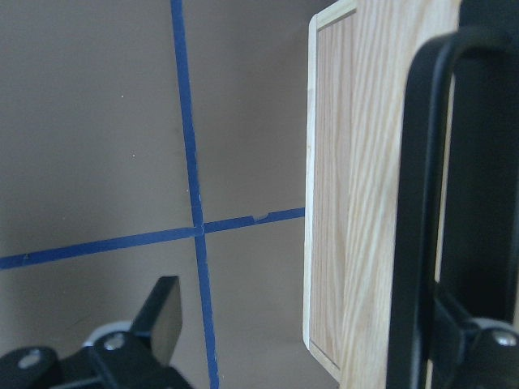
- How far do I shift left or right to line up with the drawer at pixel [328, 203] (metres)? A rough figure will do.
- right by 0.04 m
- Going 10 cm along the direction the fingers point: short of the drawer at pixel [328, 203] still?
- yes
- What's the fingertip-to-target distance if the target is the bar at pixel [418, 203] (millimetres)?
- 64 mm
